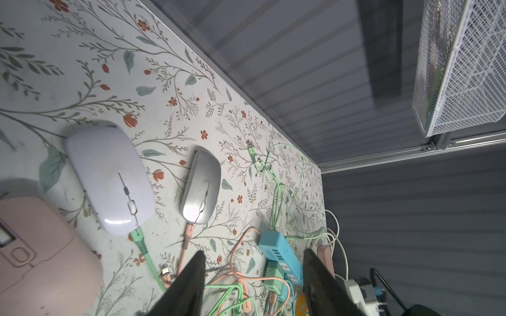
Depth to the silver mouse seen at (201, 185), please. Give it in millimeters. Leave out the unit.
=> 268
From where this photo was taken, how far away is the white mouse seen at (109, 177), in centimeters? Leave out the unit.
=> 17.9
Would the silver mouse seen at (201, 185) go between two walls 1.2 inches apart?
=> no
